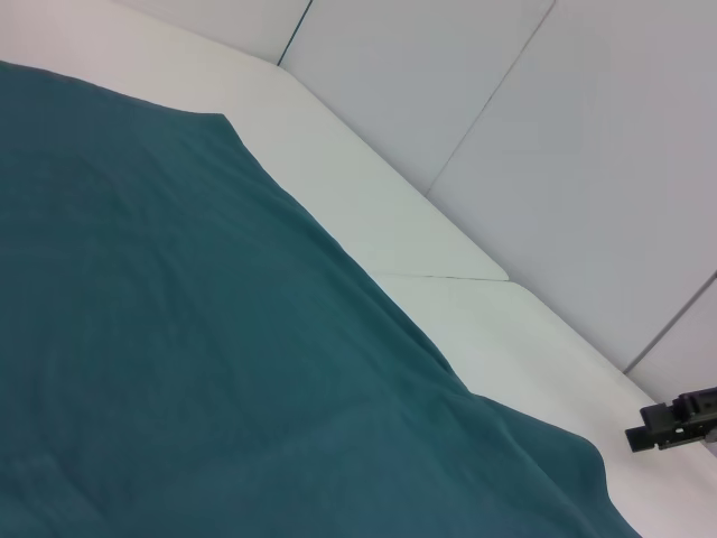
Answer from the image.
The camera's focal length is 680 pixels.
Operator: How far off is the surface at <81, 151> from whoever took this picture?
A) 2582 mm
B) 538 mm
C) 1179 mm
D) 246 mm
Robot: B
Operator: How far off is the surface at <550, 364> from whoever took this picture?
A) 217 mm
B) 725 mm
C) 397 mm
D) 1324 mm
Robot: B
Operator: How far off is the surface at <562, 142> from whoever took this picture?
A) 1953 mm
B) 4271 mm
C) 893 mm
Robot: C
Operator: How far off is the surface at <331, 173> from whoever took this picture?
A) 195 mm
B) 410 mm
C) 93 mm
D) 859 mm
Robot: D
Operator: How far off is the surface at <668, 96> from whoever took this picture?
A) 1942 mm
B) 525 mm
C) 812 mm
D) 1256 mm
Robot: C
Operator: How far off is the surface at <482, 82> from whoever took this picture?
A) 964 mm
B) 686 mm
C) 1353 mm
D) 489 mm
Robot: A
